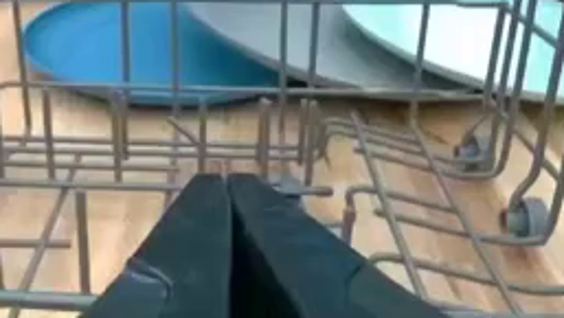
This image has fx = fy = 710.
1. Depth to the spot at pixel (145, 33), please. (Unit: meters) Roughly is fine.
0.63 m
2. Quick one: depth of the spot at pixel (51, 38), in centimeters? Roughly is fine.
61 cm
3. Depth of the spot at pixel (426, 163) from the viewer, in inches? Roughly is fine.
20 in
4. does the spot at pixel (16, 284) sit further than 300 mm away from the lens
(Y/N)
Y
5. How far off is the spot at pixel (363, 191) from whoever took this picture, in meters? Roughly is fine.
0.46 m
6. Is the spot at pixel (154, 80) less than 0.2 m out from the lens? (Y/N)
N
